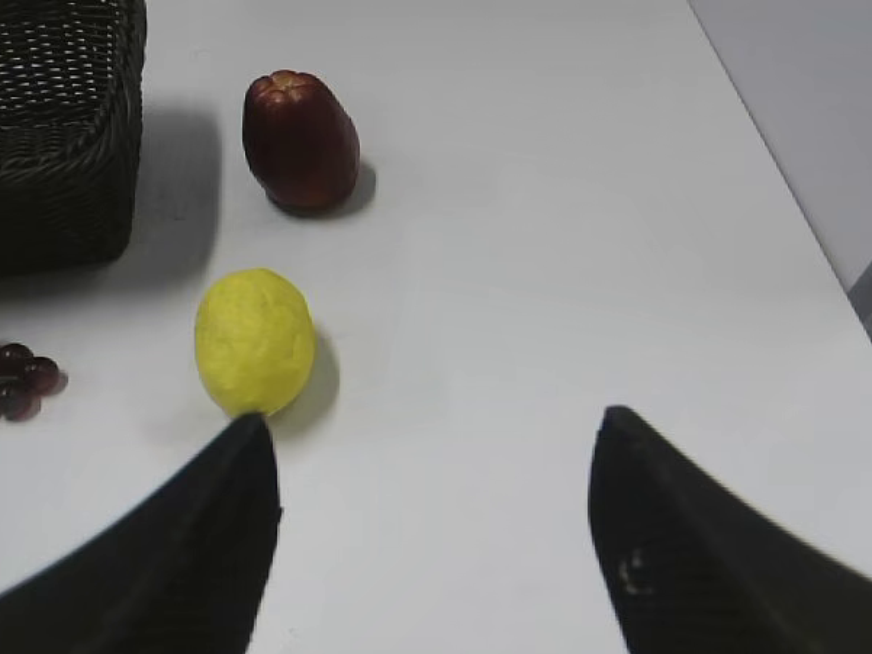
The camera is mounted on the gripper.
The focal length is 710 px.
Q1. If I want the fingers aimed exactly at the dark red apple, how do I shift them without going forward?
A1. 6.7 cm to the left; 0.9 cm up

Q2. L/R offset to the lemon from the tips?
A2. 7.3 cm to the left

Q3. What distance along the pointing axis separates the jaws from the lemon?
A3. Approx. 16.9 cm

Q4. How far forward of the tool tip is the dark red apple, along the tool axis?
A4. Approx. 28.4 cm

